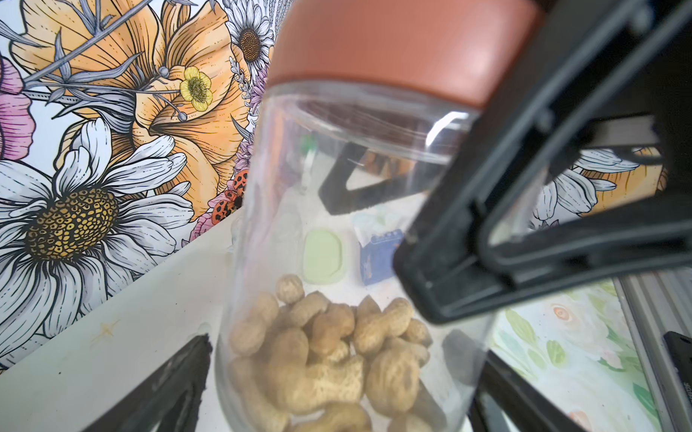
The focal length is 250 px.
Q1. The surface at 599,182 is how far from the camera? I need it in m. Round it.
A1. 0.52 m

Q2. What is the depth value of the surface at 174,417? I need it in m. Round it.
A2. 0.08 m

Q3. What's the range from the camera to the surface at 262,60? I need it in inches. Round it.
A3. 20 in

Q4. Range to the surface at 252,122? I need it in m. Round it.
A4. 0.54 m

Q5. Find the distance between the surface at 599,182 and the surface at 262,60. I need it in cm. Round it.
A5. 72 cm

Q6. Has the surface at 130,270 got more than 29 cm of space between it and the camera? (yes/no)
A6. yes

